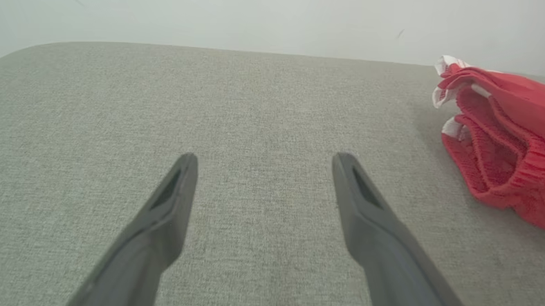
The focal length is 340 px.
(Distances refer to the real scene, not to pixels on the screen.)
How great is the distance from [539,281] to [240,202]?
0.633ft

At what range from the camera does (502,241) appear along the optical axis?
0.22 meters

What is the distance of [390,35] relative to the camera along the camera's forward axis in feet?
2.08

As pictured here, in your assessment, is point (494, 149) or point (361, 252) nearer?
point (361, 252)

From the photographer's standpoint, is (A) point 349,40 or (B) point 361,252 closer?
(B) point 361,252

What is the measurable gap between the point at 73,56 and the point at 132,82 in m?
0.12

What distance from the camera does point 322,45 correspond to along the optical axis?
644 mm

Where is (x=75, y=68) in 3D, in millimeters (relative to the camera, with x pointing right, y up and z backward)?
(-227, 98, -371)

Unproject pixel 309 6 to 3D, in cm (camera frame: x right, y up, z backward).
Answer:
(6.7, 26.7, -60.5)

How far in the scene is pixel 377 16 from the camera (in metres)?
0.62

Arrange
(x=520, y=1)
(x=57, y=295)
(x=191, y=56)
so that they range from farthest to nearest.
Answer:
(x=520, y=1) → (x=191, y=56) → (x=57, y=295)

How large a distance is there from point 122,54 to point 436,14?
548 mm

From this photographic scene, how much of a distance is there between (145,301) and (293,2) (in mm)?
615

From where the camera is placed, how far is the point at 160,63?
0.39 m

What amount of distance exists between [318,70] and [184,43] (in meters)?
0.34

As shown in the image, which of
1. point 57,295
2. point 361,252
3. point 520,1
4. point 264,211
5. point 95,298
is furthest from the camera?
point 520,1

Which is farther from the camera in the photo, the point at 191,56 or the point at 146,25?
the point at 146,25

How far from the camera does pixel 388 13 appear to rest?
24.16 inches

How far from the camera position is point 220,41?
0.63 meters

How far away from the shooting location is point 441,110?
1.124 feet

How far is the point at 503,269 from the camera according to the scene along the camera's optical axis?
0.673 feet

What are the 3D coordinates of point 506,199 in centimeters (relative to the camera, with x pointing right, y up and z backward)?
(15.9, -3.2, -22.7)

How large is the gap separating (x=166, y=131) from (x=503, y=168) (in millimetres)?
256
